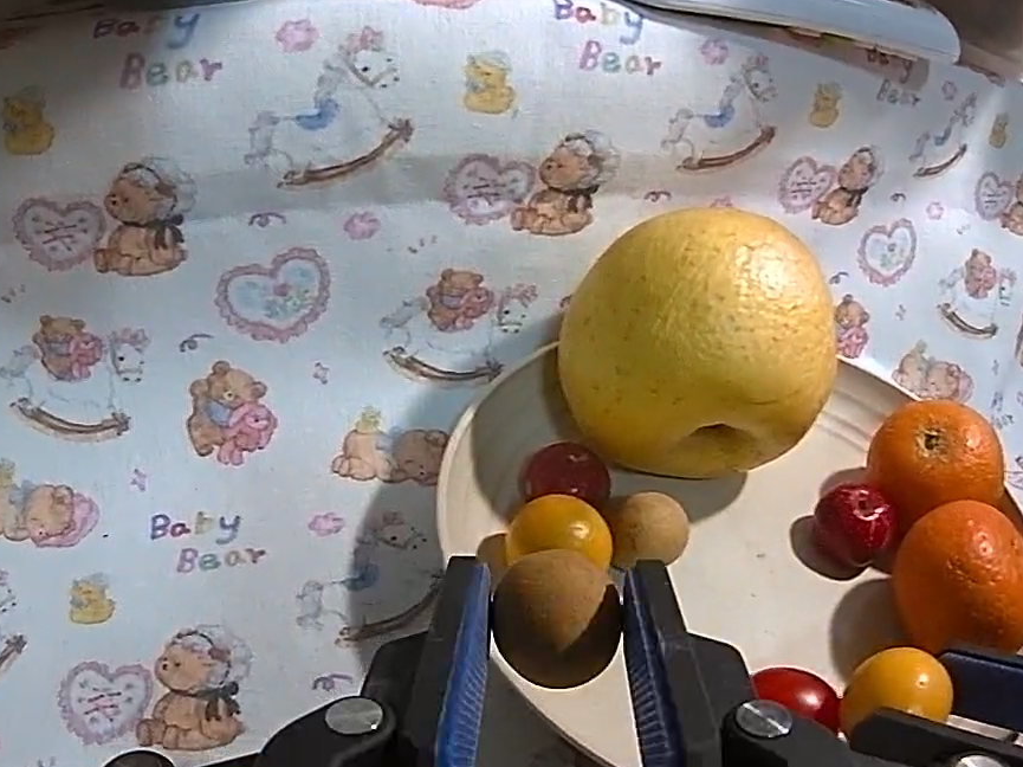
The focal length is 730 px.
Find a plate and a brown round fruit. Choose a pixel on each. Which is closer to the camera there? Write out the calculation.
Plate: at (751, 586), depth ~ 20.8 cm
Brown round fruit: at (554, 603), depth ~ 11.8 cm
Compare the depths: 11.8 < 20.8
Answer: brown round fruit
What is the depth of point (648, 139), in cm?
23.0
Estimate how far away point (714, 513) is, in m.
0.231
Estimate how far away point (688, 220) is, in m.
0.204
